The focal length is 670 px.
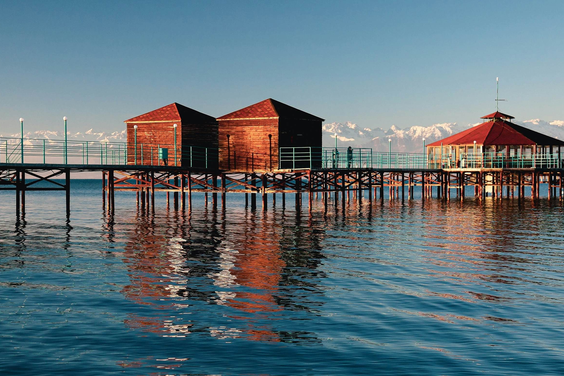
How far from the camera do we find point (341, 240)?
27735 millimetres

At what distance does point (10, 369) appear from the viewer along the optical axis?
376 inches

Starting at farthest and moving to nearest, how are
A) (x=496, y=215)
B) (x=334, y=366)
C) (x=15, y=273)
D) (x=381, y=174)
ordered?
(x=381, y=174) > (x=496, y=215) > (x=15, y=273) > (x=334, y=366)

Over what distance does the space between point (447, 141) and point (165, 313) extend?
186 feet

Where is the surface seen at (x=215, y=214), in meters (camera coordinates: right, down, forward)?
(-4.71, 1.88, 47.70)

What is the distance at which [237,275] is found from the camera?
18413 mm

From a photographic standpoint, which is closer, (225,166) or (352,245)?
(352,245)

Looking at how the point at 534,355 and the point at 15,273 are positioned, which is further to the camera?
the point at 15,273

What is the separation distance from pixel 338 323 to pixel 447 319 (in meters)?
2.11

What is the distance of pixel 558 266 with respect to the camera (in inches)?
786

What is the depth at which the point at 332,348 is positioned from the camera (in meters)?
10.7

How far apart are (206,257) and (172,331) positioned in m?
10.7

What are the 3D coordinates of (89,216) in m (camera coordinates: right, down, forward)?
(-13.31, 1.96, 46.33)

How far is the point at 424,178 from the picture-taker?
66.9 m

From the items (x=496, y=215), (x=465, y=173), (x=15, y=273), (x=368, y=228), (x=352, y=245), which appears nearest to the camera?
(x=15, y=273)

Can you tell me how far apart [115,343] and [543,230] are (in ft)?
83.7

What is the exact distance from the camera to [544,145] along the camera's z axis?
6191 cm

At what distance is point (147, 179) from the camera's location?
4801 cm

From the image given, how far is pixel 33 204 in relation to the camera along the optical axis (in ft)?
231

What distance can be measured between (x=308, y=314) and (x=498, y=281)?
635 cm

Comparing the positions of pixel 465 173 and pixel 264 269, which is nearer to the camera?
pixel 264 269

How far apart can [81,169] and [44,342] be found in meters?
30.6

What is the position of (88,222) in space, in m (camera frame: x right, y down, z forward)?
(-11.37, 2.04, 39.43)
